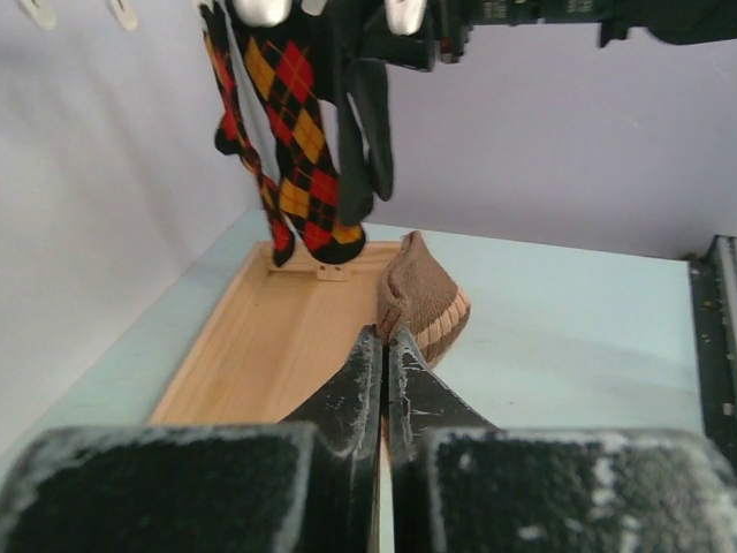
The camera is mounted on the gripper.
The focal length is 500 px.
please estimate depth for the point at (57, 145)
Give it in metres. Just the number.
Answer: 0.572
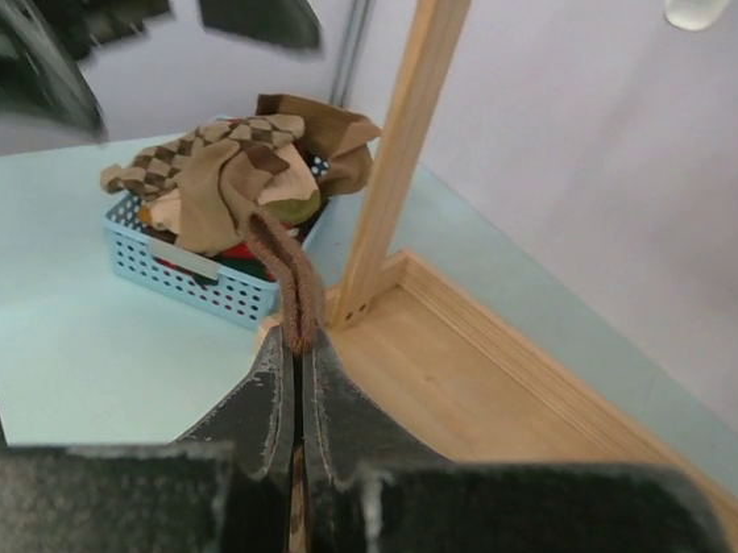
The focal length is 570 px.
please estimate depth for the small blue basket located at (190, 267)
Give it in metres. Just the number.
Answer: 0.567
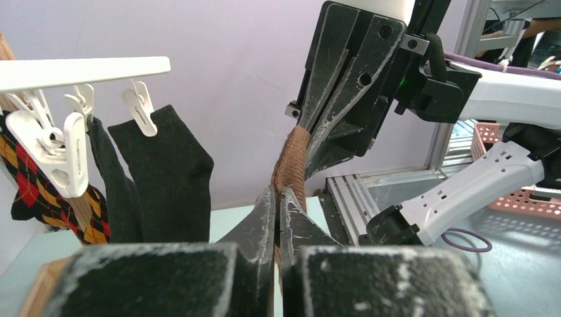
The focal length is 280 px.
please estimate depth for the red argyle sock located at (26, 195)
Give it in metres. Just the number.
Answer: 0.398
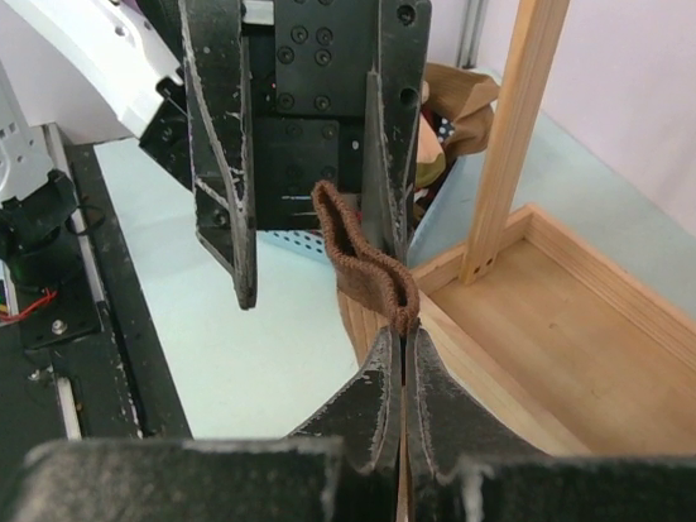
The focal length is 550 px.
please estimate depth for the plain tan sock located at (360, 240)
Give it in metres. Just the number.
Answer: 0.152
